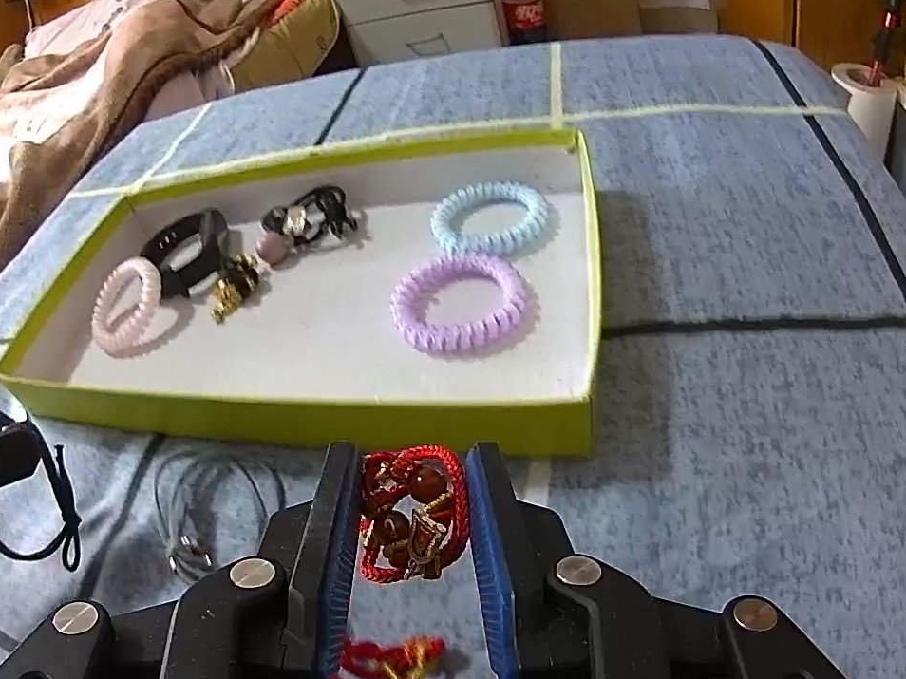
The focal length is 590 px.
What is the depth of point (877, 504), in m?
0.13
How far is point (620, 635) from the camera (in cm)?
6.4
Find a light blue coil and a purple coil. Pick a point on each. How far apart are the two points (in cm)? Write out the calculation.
Light blue coil: at (519, 236), depth: about 24.6 cm
Purple coil: at (409, 300), depth: about 23.6 cm
Gap across the image: about 5.5 cm
Depth gap = 24.6 - 23.6 = 1.0 cm
Straight-line distance = sqrt(gap across the image^2 + depth gap^2) = sqrt(5.5^2 + 1.0^2) = 5.6 cm
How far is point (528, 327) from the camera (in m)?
0.22
